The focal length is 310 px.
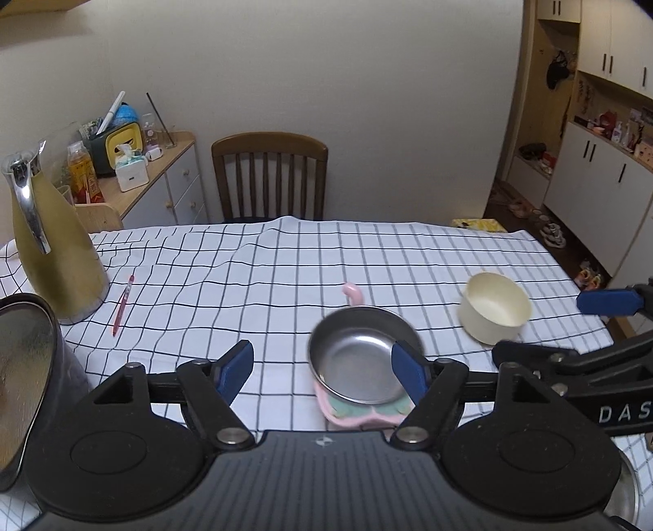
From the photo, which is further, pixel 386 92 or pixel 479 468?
pixel 386 92

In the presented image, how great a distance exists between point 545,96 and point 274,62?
277.6cm

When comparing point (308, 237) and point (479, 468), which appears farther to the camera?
point (308, 237)

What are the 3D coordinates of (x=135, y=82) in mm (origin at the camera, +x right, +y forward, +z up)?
(-729, 846, 733)

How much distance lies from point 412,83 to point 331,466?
1.206 m

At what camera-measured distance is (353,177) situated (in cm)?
120.1

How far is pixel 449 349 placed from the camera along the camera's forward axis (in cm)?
38.9

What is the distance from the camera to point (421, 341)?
31.2 cm

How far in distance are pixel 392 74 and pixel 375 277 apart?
86.0 centimetres

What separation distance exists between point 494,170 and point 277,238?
3.698ft

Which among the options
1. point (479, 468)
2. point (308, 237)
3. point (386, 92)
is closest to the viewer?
point (479, 468)

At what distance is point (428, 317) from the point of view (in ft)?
1.422

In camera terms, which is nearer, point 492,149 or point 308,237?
point 308,237

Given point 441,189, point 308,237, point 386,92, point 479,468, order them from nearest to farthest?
1. point 479,468
2. point 308,237
3. point 386,92
4. point 441,189

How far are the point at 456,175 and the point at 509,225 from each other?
1321 mm

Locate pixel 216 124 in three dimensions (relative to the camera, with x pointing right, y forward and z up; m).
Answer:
(-0.407, 1.019, 0.561)

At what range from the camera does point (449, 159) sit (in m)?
1.149

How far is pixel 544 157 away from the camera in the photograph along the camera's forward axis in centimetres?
208.6

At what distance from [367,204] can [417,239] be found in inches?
29.02

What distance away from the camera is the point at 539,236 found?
202.9cm

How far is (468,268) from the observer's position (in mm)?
522

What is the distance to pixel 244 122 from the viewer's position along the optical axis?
3.368 ft

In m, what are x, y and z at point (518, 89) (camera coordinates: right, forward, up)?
(1.886, 2.099, 1.756)
